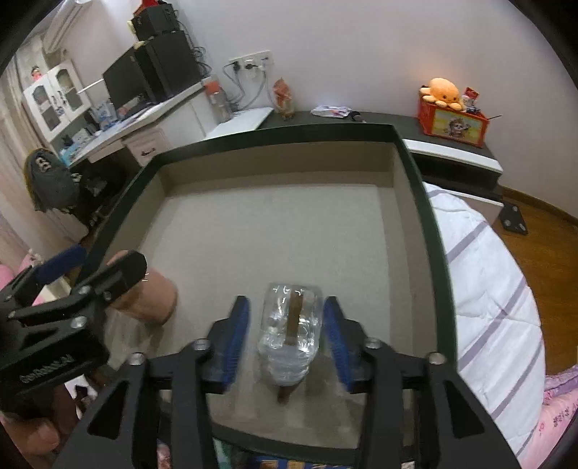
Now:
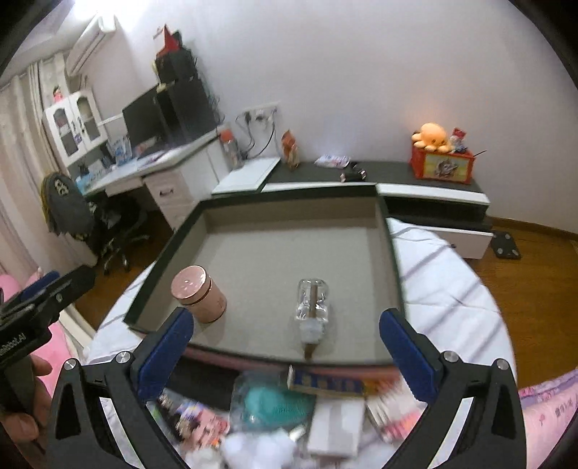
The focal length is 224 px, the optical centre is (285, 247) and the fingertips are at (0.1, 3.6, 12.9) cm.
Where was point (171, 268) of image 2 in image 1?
[116, 246]
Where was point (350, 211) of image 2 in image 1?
[354, 160]
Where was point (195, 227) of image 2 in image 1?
[149, 190]
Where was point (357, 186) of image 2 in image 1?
[368, 125]
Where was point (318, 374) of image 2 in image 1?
[289, 456]
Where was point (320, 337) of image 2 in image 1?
[302, 376]
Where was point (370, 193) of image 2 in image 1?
[385, 137]
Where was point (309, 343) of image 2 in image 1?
[284, 385]
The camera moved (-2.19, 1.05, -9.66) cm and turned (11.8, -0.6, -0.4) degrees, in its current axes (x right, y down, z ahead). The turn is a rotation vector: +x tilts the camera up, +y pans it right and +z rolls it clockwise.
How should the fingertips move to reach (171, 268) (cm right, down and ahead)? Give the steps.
In image 1: (116, 246)
Lens distortion: too large to triangulate
Estimated depth ≈ 28.1 cm
Right of the camera ≈ -15.9 cm
Down from the camera ≈ 2.9 cm
Offset = (right, down, depth) − fingertips = (-15.9, 2.9, 28.1) − (0.1, 3.6, 12.9) = (-16.0, -0.7, 15.2) cm
Would closing now pinch that exact spot? no
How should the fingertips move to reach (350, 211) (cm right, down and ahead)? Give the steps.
In image 1: (354, 160)
Lens distortion: small
With the camera's turn undone = (354, 160) rotated by (-11.8, 0.6, 0.4) degrees = (353, 210)
Shift in x = 353 − 350 = 3 px, too small to triangulate
Estimated depth ≈ 31.0 cm
Right of the camera ≈ 9.4 cm
Down from the camera ≈ -5.2 cm
Offset = (right, down, depth) − fingertips = (9.4, -5.2, 31.0) − (0.1, 3.6, 12.9) = (9.3, -8.8, 18.1) cm
Would closing now pinch that exact spot? no
